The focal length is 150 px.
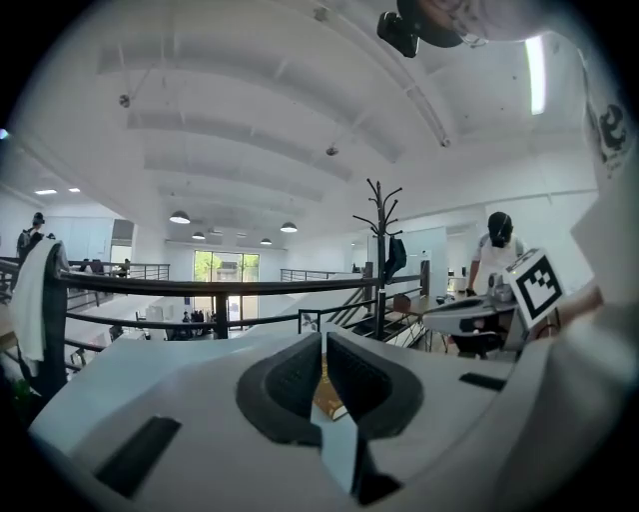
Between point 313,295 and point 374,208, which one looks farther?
point 374,208

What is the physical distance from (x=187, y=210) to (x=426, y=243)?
831.6 cm

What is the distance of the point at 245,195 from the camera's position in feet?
14.793

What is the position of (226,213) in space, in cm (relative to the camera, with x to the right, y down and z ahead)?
(-380.3, -171.5, 527.8)

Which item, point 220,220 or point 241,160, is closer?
point 241,160

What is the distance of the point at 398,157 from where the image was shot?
115.06 inches

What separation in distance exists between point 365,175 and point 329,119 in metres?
1.978

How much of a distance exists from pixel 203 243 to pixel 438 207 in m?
7.826

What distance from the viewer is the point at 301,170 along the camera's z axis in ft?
12.109

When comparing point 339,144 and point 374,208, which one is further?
point 374,208

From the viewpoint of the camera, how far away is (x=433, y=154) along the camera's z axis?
7.709 feet

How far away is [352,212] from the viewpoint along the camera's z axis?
13.603ft

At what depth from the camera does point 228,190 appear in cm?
411.2

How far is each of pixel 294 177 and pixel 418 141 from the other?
3.245 metres

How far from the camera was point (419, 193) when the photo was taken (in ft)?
8.840

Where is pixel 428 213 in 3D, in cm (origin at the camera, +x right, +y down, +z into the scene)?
(215.0, -86.7, 259.5)

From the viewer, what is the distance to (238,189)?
4142mm
